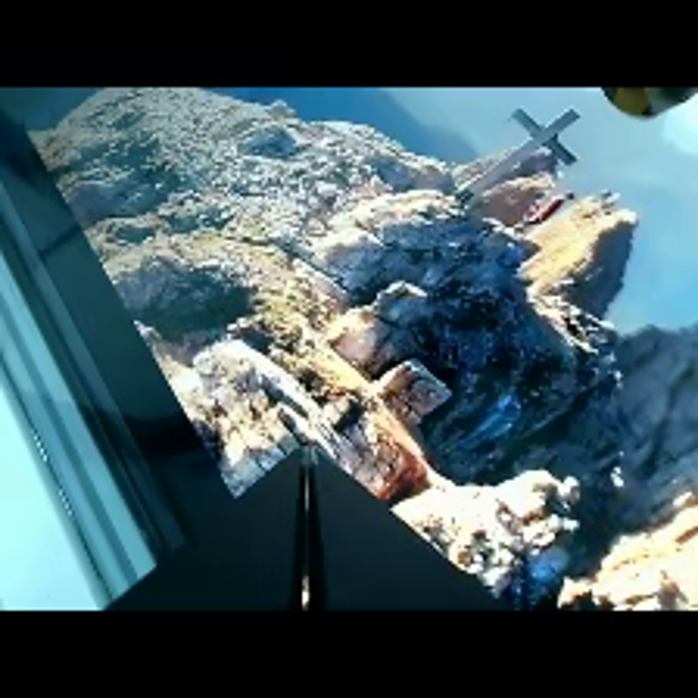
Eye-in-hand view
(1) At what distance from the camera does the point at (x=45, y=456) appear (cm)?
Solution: Roughly 49.1 cm.
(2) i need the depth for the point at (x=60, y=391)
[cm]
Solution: Estimated at 50.6 cm.
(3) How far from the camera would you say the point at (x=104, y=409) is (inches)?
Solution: I'd say 19.4 in.
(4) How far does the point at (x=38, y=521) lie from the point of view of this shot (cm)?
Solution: Around 47.2 cm.
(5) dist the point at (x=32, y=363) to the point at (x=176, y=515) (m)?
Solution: Best guess: 0.171 m.
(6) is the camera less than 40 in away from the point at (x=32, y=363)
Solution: Yes
